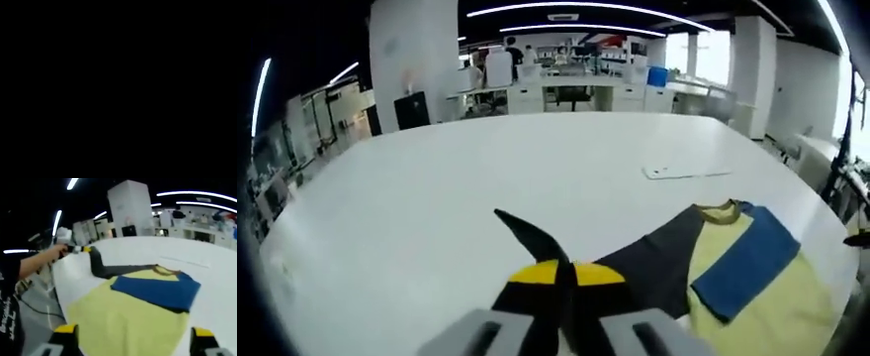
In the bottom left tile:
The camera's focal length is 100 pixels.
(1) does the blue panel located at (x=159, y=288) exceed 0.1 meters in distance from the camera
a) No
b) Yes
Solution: b
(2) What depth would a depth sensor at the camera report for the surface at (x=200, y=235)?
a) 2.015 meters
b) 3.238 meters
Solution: a
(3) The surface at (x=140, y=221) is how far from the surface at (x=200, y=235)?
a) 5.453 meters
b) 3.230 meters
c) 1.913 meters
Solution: c
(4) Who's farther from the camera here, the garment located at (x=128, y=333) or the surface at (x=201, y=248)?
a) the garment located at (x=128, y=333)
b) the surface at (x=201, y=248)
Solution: b
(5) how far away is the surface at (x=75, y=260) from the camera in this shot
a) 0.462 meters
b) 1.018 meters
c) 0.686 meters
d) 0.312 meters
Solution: b
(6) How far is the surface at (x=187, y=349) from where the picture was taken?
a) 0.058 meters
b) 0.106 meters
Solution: b
